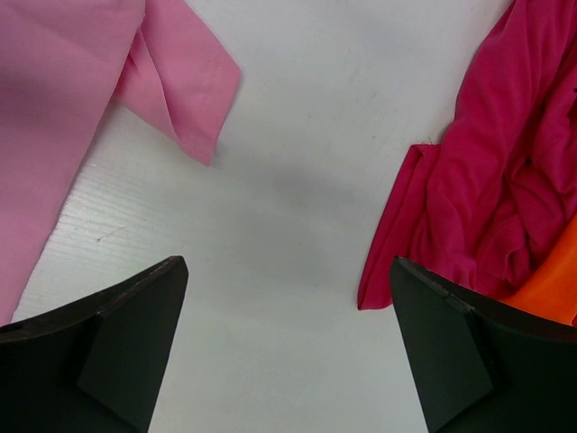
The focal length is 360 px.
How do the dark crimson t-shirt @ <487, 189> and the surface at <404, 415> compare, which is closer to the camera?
The dark crimson t-shirt @ <487, 189>.
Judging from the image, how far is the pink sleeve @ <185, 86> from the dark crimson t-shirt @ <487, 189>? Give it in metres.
0.26 metres.
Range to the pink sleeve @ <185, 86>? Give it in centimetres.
23 centimetres.
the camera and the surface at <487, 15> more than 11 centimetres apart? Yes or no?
Yes.
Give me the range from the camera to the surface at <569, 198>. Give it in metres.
0.26 metres.
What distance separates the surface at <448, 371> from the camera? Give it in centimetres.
9 centimetres.
